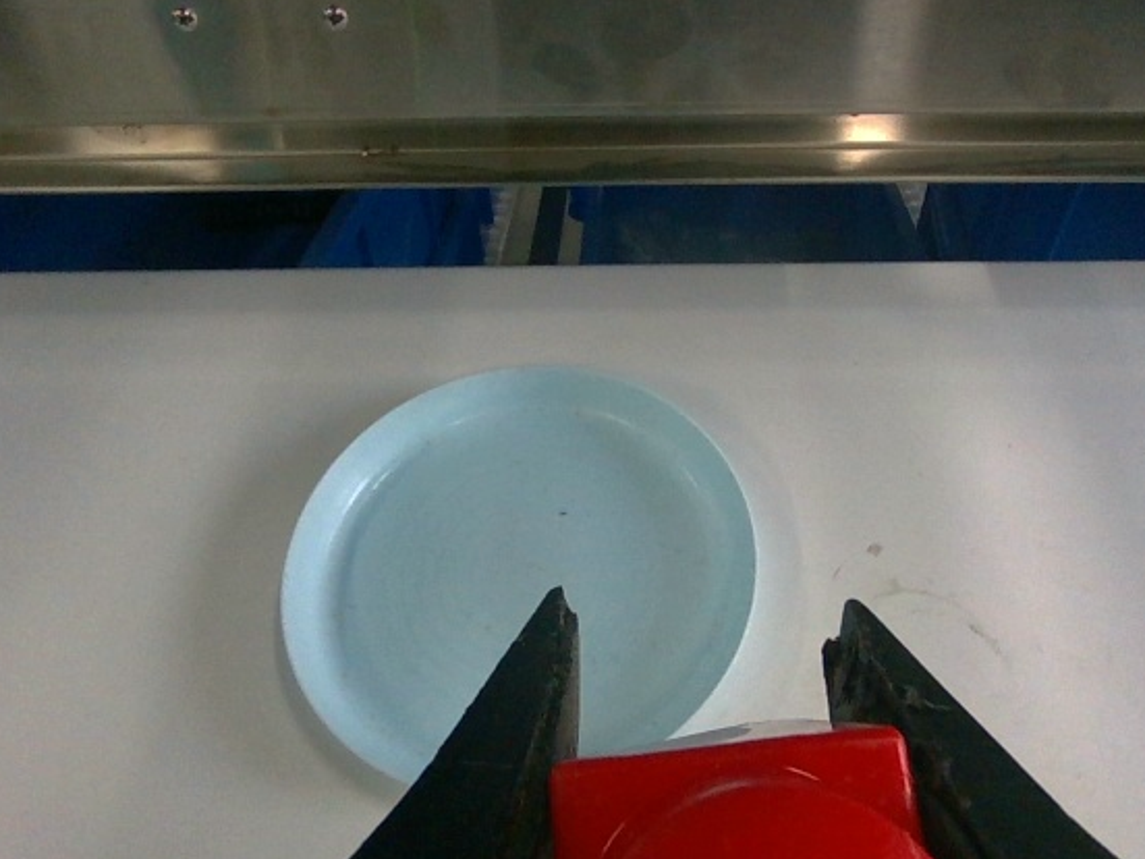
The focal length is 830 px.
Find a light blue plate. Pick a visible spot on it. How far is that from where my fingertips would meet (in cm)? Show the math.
Where the fingertips would meet: at (699, 616), depth ≈ 10.1 cm
Light blue plate: at (509, 542), depth ≈ 34.7 cm
Forward = object depth - fingertip depth = 34.7 - 10.1 = 24.6 cm
Right of the fingertips ≈ -5.8 cm
Down from the fingertips ≈ 2.5 cm
Total distance = √(forward² + right² + down²) = √(24.6² + (-5.8)² + 2.5²) = 25.4 cm
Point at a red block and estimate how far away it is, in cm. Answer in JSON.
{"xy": [749, 830], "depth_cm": 6.3}
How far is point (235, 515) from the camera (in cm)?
36.1
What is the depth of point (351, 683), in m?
0.306
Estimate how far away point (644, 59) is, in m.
0.318
